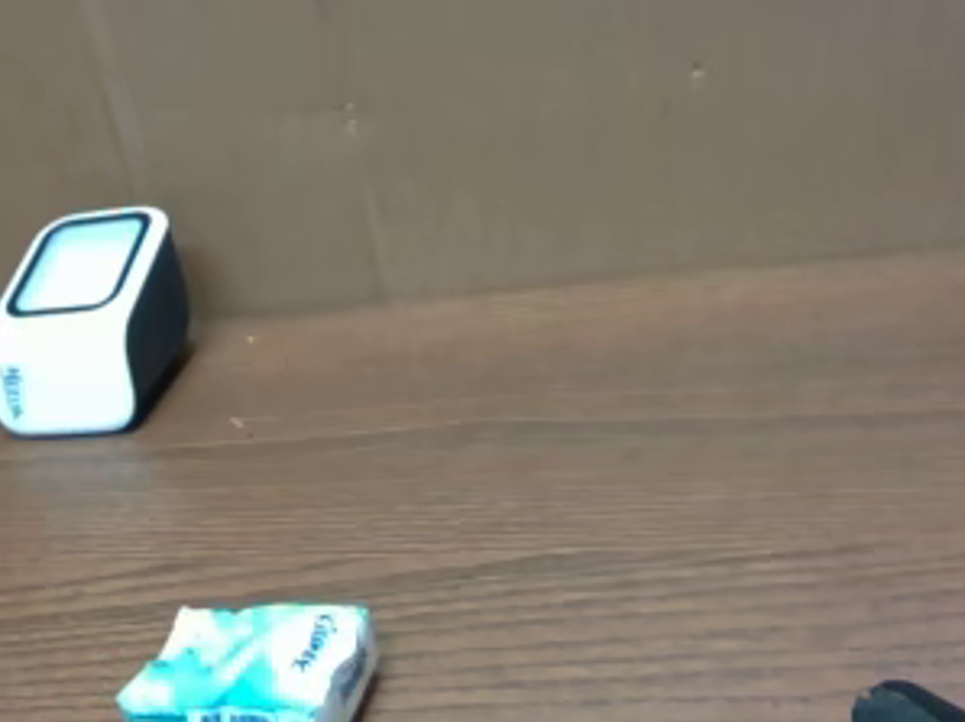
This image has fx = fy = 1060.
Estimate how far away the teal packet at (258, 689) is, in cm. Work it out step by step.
Physical size ≈ 7.8 cm
Edge pixels: (124, 689), (367, 689)
Apparent size = 367 - 124 = 243 px
Distance = focal length × physical size / apparent size = 1060 × 7.8 / 243 = 34.0 cm
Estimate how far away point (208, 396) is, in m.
0.585
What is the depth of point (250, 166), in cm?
63.8
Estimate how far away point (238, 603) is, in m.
0.413
